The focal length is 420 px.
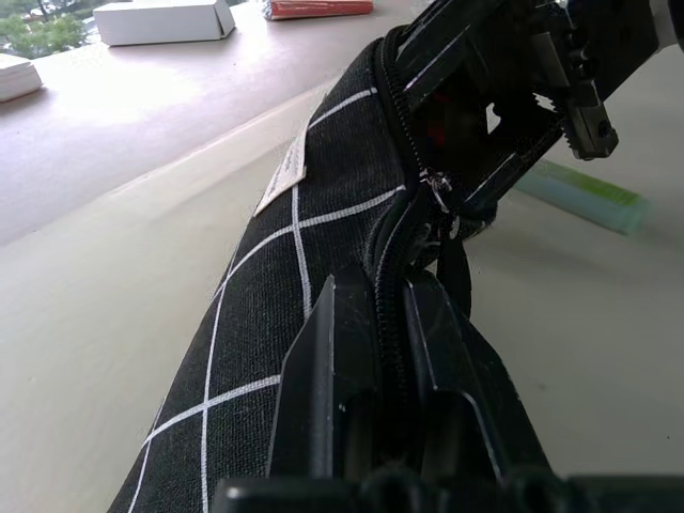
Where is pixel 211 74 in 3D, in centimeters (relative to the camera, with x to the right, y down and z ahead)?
(-14.5, -20.0, 45.3)

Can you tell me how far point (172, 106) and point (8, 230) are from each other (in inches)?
7.53

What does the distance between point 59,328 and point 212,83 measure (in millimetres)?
316

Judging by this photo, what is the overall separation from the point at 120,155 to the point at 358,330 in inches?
12.82

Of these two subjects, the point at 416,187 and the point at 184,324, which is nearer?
the point at 416,187

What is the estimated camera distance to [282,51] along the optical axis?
1.638 feet

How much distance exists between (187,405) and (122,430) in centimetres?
7.2

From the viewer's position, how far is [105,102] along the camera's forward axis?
0.411 meters

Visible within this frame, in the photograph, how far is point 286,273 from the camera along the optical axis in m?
0.114

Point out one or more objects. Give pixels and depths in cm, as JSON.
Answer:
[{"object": "highlighter", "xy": [587, 195], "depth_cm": 23.2}, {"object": "grid pouch", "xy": [310, 268], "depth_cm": 11.1}, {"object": "small white label", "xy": [283, 176], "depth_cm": 14.2}]

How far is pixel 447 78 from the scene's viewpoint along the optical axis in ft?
0.445

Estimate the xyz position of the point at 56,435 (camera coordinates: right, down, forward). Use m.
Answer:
(-0.111, 0.068, 0.159)

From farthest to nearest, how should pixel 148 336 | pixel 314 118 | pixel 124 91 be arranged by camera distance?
pixel 124 91 > pixel 148 336 > pixel 314 118

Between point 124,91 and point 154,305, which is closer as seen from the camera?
point 154,305

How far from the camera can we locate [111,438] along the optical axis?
15.7 centimetres

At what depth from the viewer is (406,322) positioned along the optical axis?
0.075 metres

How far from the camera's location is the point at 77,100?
416 millimetres

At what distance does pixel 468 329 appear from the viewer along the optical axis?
0.237 ft
